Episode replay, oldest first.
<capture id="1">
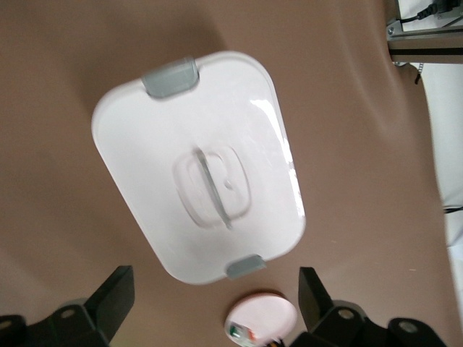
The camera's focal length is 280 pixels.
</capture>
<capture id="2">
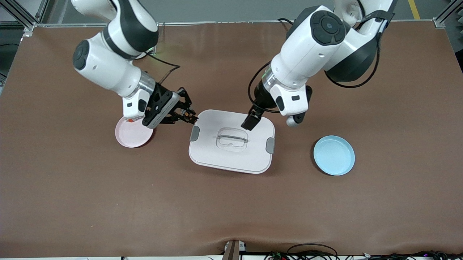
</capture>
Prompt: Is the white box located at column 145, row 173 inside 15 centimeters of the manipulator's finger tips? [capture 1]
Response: No.

